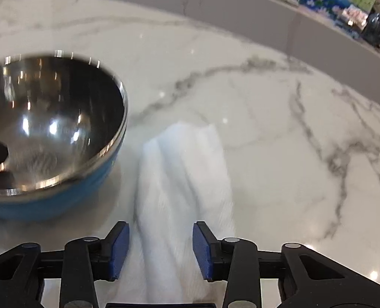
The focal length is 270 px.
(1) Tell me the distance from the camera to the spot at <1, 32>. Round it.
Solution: 0.34 m
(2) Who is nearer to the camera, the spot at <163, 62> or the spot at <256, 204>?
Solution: The spot at <256, 204>
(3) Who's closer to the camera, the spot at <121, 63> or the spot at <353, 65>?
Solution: The spot at <121, 63>
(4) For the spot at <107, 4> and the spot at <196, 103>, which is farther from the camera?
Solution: The spot at <107, 4>
